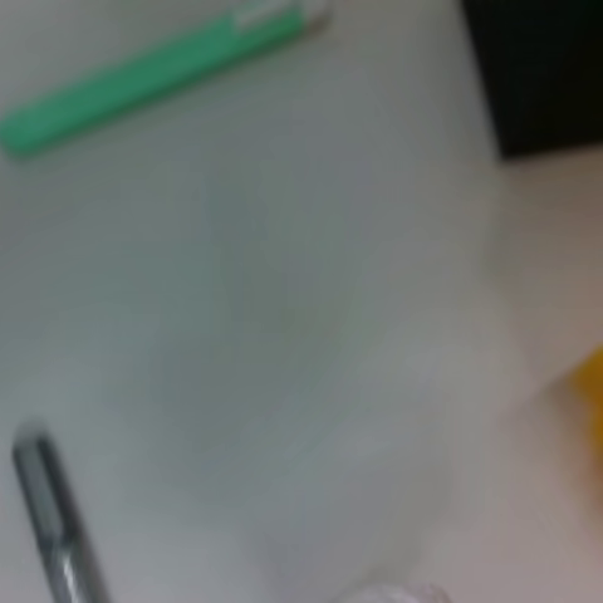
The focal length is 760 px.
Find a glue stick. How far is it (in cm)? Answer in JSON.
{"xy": [58, 514], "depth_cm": 23.7}
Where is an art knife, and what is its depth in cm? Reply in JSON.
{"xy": [158, 76], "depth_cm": 27.5}
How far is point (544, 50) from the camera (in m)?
0.223
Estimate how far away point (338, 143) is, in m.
0.274
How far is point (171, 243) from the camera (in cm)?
26.7
